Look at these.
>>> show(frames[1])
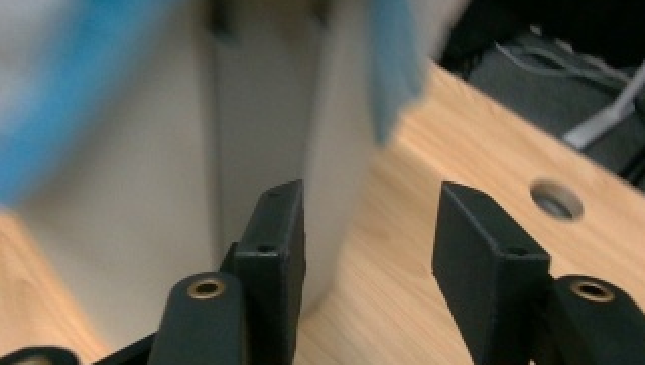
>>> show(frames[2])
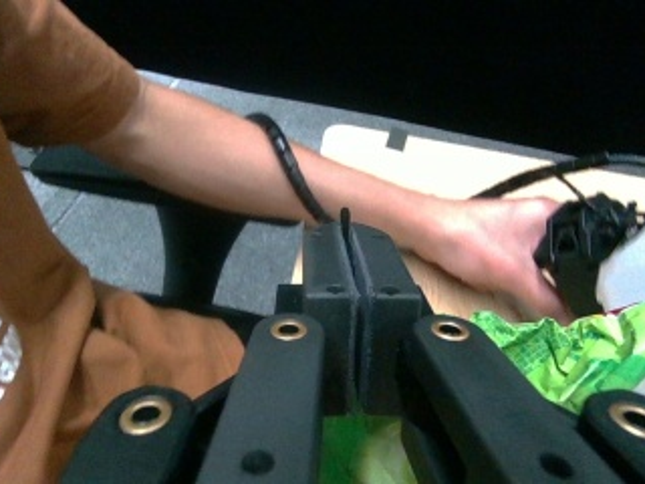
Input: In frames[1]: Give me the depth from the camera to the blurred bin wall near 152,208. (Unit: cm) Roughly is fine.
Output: 16
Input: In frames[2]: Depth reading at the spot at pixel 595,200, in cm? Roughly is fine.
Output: 28
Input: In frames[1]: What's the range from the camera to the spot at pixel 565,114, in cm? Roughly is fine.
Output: 163
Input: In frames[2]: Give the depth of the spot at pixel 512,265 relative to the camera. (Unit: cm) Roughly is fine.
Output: 31
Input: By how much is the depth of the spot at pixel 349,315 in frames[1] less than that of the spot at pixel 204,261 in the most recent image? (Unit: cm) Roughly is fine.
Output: 19
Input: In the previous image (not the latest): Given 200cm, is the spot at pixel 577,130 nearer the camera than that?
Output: yes
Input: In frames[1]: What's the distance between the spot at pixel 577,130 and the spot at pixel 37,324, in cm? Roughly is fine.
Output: 171
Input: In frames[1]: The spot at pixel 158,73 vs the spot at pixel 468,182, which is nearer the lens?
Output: spot at pixel 158,73
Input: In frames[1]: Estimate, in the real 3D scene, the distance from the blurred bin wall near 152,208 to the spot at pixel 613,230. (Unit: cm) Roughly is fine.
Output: 39
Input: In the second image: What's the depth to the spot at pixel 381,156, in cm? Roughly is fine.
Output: 49
